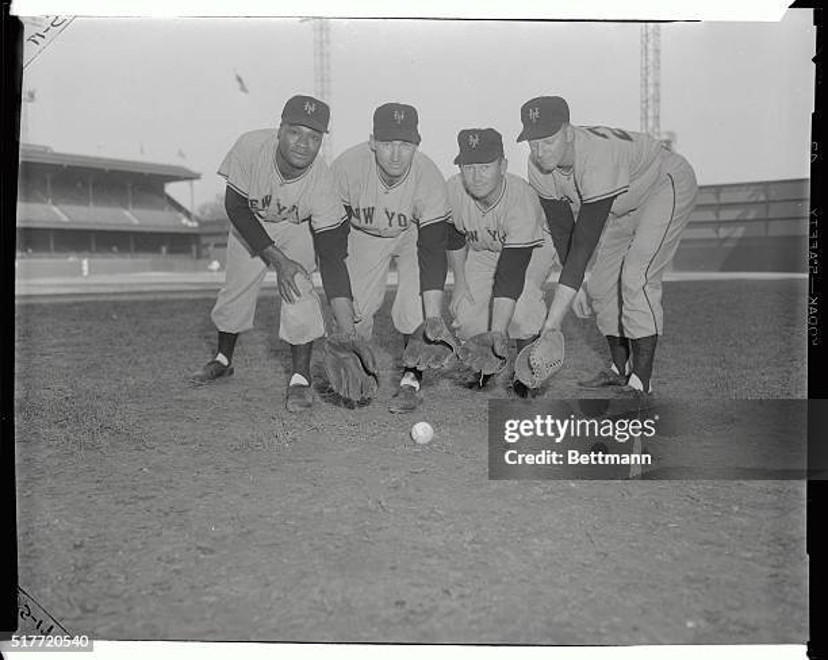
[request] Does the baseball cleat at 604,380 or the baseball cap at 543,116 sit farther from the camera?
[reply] The baseball cleat
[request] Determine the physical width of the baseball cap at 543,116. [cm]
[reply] Roughly 14.9 cm
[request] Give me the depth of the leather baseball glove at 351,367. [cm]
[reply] Roughly 405.6 cm
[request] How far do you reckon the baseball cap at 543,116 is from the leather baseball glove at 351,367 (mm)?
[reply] Roughly 1197 mm
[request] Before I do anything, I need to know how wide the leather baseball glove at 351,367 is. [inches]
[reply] Roughly 7.6 in
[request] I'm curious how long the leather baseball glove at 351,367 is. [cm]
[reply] Roughly 28.9 cm
